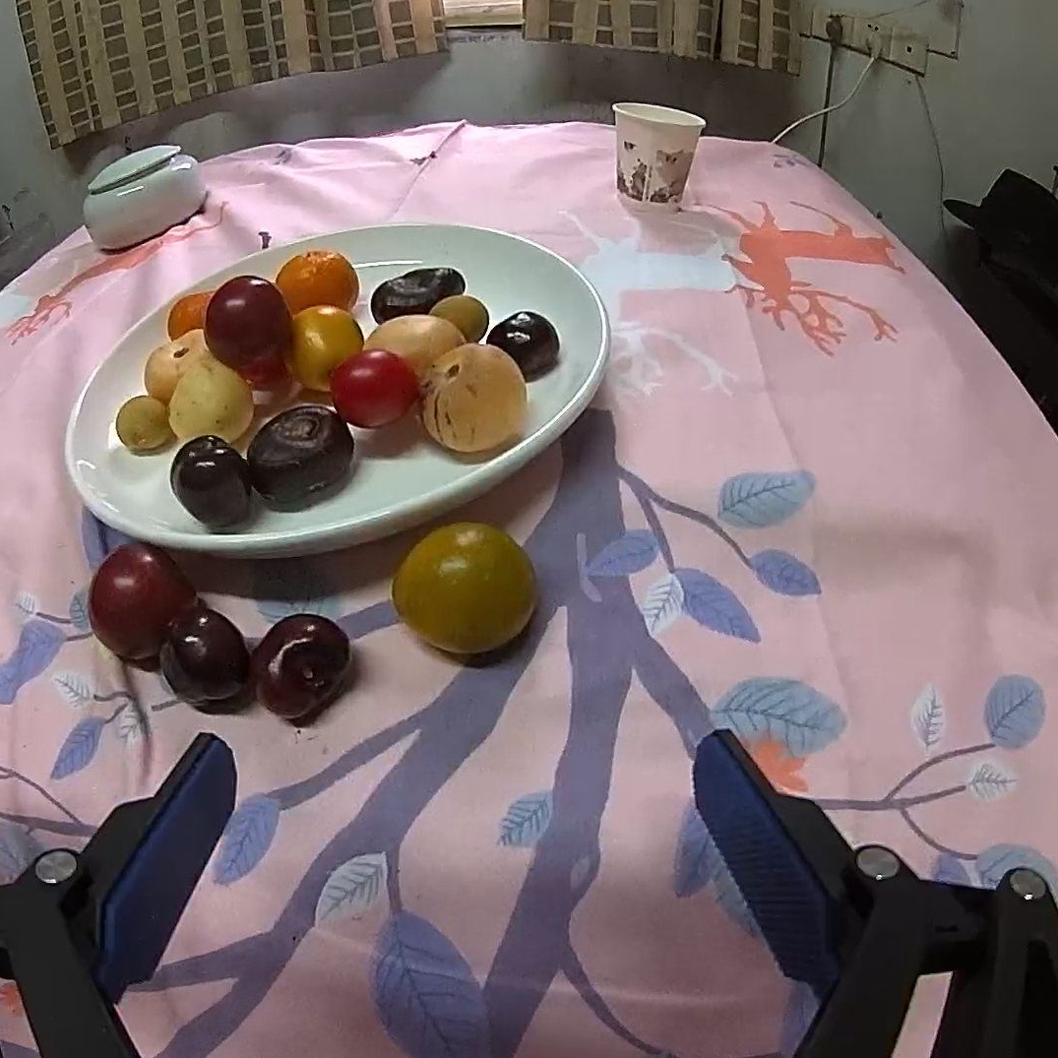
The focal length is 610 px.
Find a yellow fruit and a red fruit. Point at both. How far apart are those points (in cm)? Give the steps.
Yellow fruit: pixel (467, 585), depth ≈ 17.0 cm
Red fruit: pixel (140, 590), depth ≈ 17.7 cm
Gap across the image ≈ 10.7 cm
Depth gap = 17.7 - 17.0 = 0.7 cm
Total distance = √(gap across the image² + depth gap²) = √(10.7² + 0.7²) = 10.7 cm
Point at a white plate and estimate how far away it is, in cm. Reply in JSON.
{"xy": [555, 291], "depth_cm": 27.6}
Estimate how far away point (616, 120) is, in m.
0.357
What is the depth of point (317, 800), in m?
0.163
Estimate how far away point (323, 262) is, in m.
0.281
